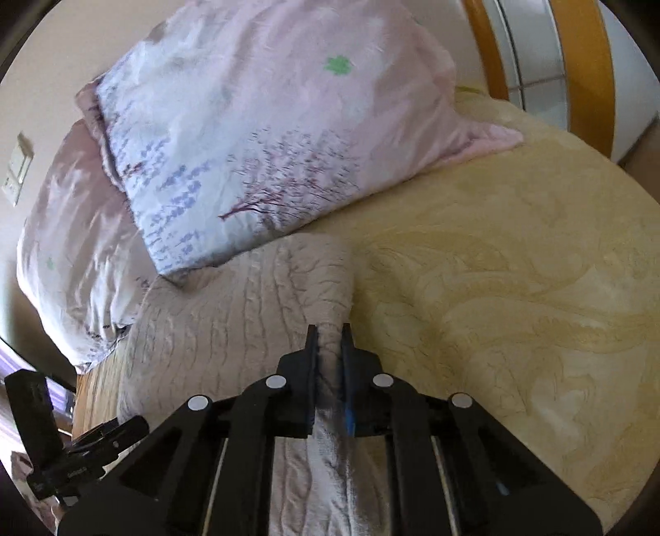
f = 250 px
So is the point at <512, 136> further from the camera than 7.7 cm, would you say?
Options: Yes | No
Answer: Yes
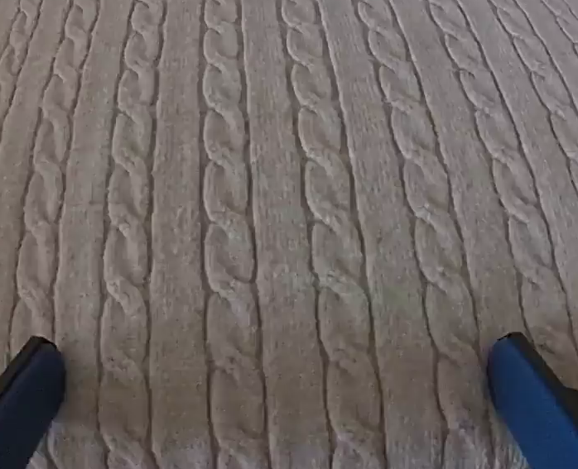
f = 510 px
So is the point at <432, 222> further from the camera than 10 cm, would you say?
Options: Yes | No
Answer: Yes
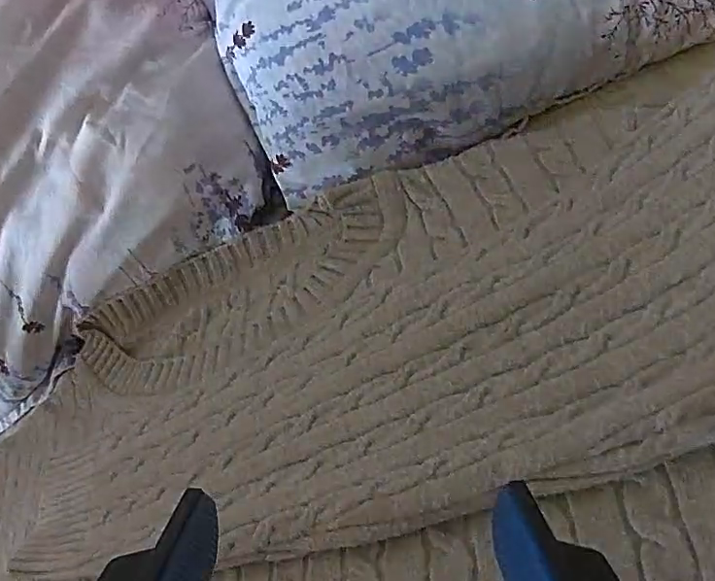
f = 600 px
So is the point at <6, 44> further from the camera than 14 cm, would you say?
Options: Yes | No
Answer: Yes
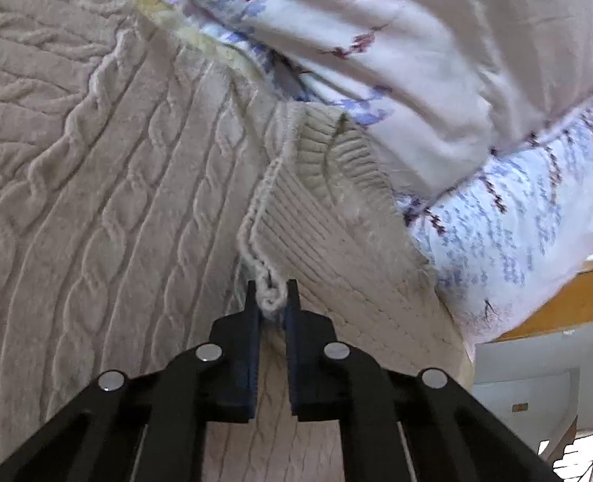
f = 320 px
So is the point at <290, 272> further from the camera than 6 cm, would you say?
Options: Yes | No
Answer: Yes
